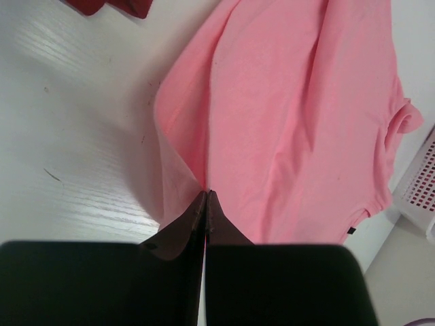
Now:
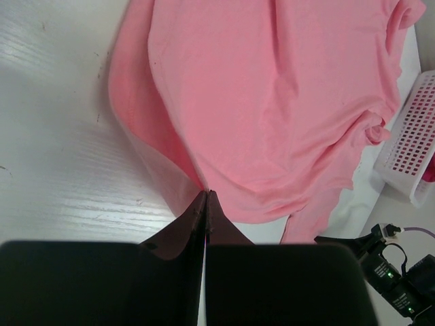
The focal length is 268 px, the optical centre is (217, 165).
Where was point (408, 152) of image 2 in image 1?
[428, 187]
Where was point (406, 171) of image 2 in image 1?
[424, 206]
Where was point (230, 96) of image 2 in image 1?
[262, 125]
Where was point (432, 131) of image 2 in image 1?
out of view
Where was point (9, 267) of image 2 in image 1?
on the gripper
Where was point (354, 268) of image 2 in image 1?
on the gripper
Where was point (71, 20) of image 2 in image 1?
[132, 54]
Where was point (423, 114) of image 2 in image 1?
out of view
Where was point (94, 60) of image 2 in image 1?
[147, 89]
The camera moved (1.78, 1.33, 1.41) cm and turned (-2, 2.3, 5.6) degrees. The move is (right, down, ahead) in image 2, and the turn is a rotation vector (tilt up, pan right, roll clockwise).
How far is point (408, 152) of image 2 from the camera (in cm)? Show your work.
Same point in image 1: (428, 187)
Lens distortion: small
With the camera's turn undone = (428, 187) rotated by (2, -2.3, -5.6) degrees = (412, 158)
Disparity in y = 158 − 152 = 6 px, too small to triangulate
Depth by eye ≈ 62.3 cm
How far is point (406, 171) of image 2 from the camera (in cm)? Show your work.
Same point in image 1: (424, 206)
Lens distortion: small
With the camera's turn undone = (424, 206) rotated by (2, -2.3, -5.6) degrees = (409, 176)
Disparity in y = 176 − 171 = 5 px, too small to triangulate
Depth by eye ≈ 61.5 cm
